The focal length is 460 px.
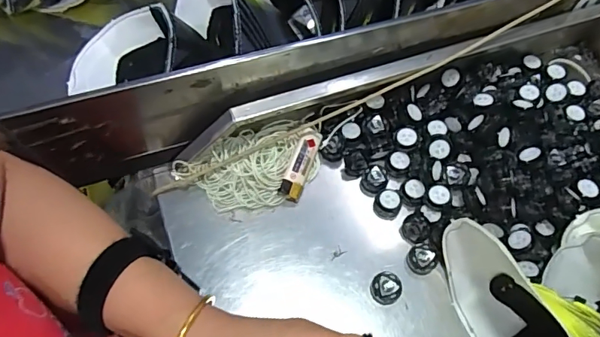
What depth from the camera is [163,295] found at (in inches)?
11.97

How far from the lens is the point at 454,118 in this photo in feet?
1.596

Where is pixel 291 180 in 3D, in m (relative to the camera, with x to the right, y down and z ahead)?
(-0.009, 0.012, 0.472)

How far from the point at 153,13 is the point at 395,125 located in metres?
0.279

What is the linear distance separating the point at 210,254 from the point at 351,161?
0.171 metres

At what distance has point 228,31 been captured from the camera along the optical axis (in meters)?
0.510

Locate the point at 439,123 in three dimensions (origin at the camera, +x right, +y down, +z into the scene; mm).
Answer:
(147, -47, 489)

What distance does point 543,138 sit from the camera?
0.479 meters

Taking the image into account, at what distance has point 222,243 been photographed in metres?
0.465

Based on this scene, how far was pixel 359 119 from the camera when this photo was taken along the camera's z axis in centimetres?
50.1

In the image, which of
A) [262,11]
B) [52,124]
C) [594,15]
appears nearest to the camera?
[52,124]

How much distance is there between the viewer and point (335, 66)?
1.538 feet

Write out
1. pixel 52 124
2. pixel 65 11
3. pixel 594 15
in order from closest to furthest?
pixel 52 124 → pixel 594 15 → pixel 65 11

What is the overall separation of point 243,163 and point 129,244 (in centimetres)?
16.7

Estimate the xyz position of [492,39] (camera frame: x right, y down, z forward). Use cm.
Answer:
(20.2, -13.5, 48.7)

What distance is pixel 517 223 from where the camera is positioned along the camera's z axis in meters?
0.447

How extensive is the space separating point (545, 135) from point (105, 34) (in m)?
0.479

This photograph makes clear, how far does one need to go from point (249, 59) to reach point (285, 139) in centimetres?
10.0

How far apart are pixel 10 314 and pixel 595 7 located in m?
0.606

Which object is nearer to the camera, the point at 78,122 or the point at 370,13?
the point at 78,122

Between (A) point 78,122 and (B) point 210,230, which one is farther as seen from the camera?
(B) point 210,230

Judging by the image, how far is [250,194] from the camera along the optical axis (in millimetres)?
476

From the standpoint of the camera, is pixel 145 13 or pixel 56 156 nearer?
pixel 56 156
